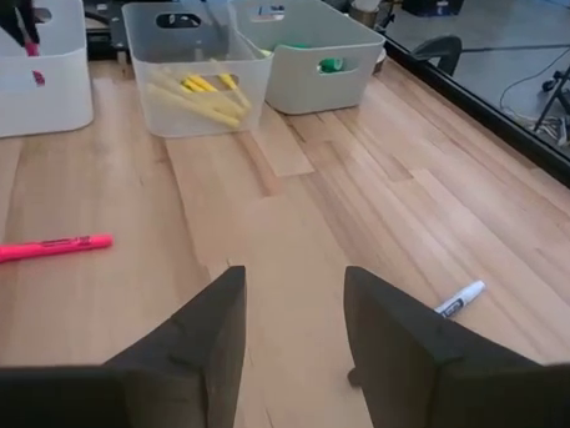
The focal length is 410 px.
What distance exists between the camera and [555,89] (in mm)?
2653

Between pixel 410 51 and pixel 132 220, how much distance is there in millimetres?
500

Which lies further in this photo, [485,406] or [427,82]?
[427,82]

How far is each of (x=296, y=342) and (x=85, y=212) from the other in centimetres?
19.9

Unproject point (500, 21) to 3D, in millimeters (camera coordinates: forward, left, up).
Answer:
(3959, -2046, 1827)

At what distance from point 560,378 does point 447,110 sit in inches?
21.57

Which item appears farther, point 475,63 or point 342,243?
point 475,63

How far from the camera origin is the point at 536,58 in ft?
10.733

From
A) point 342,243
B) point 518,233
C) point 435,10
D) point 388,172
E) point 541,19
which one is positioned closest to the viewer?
point 342,243

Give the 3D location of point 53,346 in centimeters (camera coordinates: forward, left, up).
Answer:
(23.5, 14.0, -8.0)

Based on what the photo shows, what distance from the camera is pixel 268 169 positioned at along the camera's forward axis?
1.295 feet

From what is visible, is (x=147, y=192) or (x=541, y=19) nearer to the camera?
(x=147, y=192)

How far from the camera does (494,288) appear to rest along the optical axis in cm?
31.5

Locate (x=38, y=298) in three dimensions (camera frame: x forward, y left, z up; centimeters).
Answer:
(25.7, 16.3, -5.6)

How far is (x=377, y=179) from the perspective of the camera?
40.5cm

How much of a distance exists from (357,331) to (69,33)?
552 mm

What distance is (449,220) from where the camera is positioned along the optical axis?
37.0 cm

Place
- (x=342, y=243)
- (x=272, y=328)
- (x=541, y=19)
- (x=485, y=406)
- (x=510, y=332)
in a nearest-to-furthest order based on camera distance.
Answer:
1. (x=485, y=406)
2. (x=272, y=328)
3. (x=510, y=332)
4. (x=342, y=243)
5. (x=541, y=19)

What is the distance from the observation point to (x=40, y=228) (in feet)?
0.992

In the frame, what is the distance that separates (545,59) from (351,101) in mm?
3571

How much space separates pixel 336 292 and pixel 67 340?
17.9cm

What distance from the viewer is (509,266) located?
336 millimetres

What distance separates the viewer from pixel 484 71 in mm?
2962
